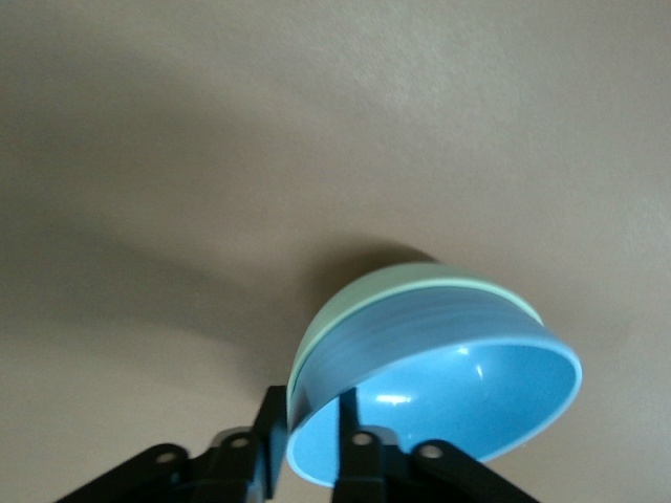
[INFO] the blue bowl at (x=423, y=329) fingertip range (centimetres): 5.5
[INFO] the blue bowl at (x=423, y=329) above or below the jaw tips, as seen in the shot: above
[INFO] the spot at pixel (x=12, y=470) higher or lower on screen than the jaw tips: lower
